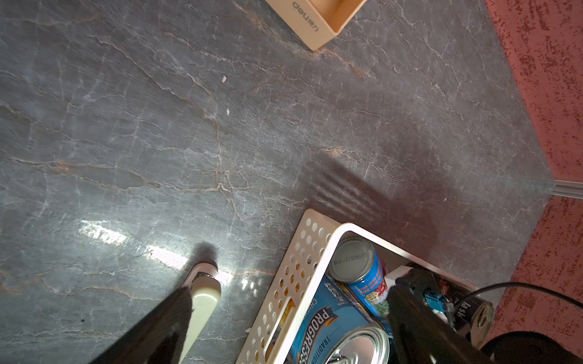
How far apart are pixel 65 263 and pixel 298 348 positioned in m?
0.219

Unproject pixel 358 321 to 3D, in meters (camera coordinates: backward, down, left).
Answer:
(-0.182, 0.118, -0.062)

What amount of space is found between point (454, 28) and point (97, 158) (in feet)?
1.633

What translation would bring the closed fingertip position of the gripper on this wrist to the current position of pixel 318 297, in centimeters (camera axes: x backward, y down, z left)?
(-11.7, 6.3, -3.0)

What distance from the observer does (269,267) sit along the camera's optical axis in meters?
0.259

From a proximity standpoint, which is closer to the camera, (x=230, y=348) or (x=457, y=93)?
(x=230, y=348)

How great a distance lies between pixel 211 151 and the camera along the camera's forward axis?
210 mm

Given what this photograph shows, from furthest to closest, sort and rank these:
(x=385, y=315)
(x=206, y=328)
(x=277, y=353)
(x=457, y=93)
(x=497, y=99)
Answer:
(x=497, y=99)
(x=457, y=93)
(x=385, y=315)
(x=206, y=328)
(x=277, y=353)

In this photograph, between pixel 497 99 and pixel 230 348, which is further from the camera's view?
pixel 497 99

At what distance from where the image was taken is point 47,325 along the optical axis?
0.179m

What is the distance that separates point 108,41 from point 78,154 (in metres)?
0.090

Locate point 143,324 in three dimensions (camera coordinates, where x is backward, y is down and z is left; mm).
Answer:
(-70, 47, 50)

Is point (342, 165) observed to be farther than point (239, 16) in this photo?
Yes

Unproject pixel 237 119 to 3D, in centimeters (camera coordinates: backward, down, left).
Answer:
(-21.5, -6.0, 5.4)

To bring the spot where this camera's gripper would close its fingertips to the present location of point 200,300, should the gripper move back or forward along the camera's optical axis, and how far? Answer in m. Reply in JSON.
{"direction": "forward", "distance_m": 0.093}

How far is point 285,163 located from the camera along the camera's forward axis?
24.5 cm

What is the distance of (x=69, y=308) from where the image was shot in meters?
0.184

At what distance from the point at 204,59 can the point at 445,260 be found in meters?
0.541

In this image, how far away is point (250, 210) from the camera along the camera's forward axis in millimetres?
237

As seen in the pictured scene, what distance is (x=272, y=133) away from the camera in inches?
9.17

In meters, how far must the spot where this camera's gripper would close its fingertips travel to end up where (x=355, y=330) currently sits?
0.122

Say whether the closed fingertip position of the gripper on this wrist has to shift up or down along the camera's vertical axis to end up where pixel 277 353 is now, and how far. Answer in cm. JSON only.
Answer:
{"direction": "down", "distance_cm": 9.4}

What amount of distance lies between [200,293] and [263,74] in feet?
0.697

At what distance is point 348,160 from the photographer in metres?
0.282

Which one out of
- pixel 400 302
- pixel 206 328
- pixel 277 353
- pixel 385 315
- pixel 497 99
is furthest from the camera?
pixel 497 99

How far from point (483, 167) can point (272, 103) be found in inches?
18.58

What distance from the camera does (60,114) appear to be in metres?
0.161
